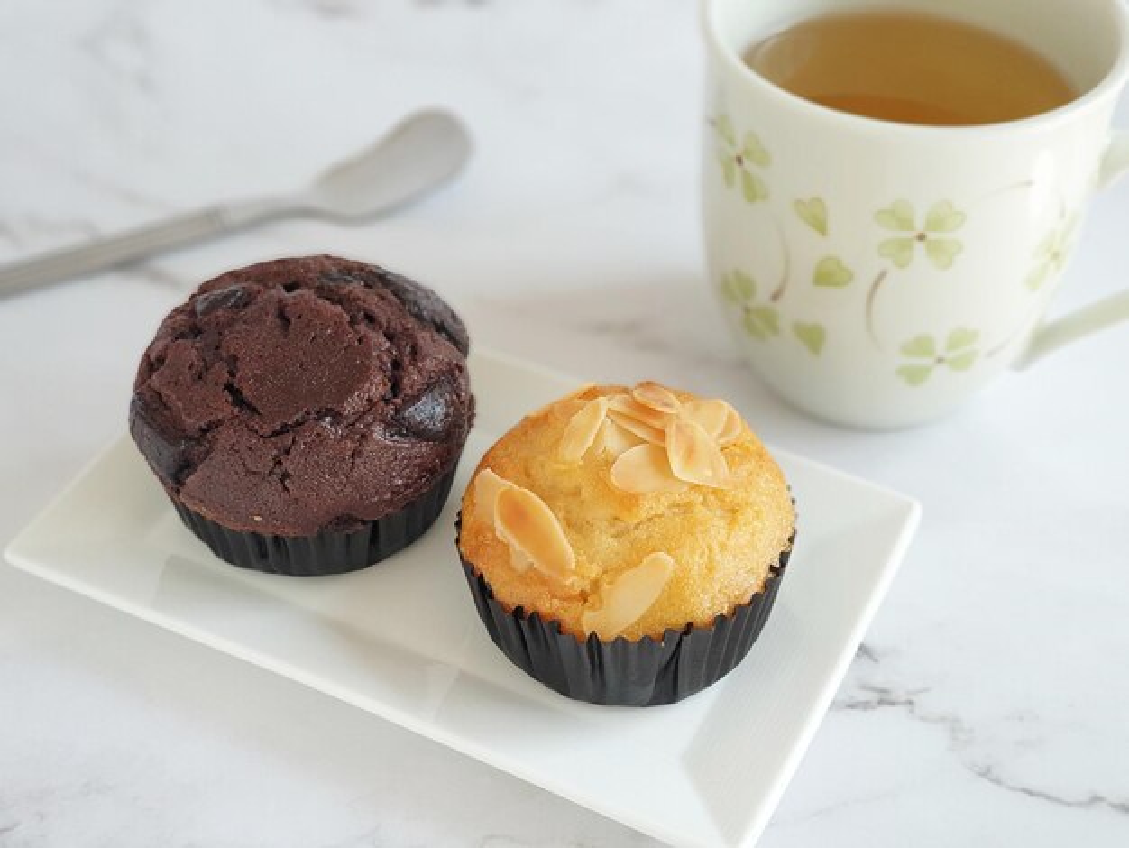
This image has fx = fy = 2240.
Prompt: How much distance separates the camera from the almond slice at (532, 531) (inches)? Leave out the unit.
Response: 17.2

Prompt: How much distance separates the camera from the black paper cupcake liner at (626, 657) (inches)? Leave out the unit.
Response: 17.0

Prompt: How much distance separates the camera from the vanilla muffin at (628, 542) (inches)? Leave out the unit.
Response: 17.2

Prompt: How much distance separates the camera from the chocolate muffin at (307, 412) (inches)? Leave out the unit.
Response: 17.7

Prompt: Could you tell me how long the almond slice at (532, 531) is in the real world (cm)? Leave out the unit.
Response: 2.1

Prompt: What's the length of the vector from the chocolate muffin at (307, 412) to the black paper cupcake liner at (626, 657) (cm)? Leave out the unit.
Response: 8.1

